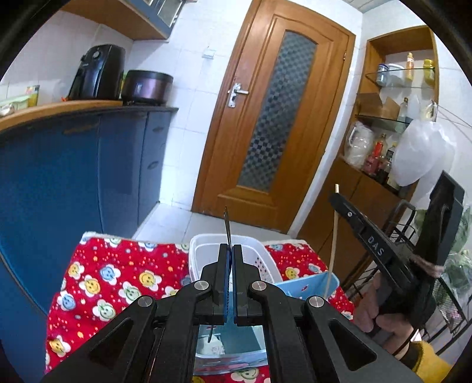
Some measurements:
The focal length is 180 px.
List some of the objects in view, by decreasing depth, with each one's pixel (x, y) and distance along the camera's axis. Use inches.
wooden door: [282, 90]; 41.4 in
blue kitchen cabinet: [157, 128]; 38.1 in
white plastic bag: [358, 143]; 36.7 in
glass bottle: [370, 165]; 32.1 in
rice cooker: [152, 87]; 31.7 in
glass bottle: [385, 166]; 29.4 in
blue kitchen cabinet: [121, 135]; 24.0 in
white plastic basket: [204, 248]; 11.6 in

